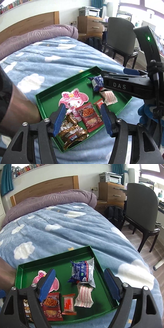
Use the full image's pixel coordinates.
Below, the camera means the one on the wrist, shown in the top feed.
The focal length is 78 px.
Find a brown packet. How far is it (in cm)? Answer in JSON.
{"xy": [72, 131], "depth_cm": 18.0}
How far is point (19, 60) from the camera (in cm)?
47.5
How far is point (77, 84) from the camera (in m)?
0.322
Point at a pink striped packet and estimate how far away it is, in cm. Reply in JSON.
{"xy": [110, 97], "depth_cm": 25.9}
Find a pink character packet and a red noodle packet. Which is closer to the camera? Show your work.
Pink character packet: at (72, 99), depth ≈ 26.8 cm
Red noodle packet: at (90, 117), depth ≈ 22.6 cm
Compare the depths: 22.6 < 26.8
Answer: red noodle packet
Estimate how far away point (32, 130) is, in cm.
6.3
